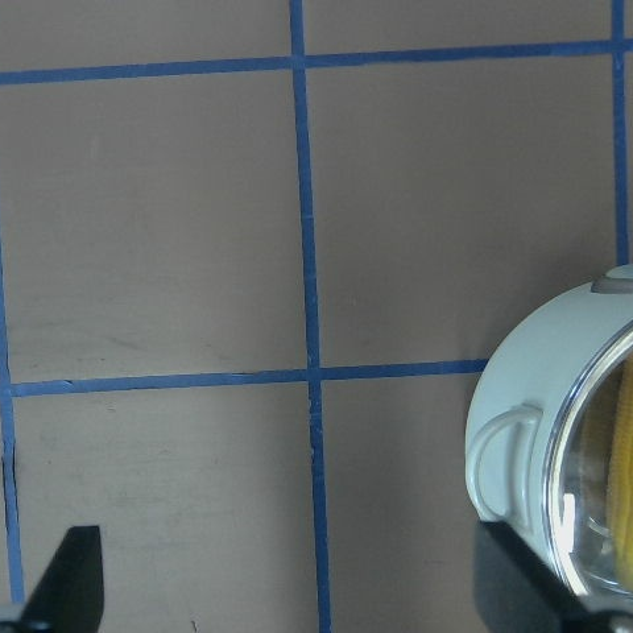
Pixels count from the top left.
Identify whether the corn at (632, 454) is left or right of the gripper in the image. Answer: Right.
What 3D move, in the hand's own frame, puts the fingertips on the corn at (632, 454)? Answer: Right by 24.7 cm, down by 5.6 cm, forward by 23.2 cm.
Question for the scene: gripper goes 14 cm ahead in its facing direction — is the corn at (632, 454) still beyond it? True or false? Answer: True.
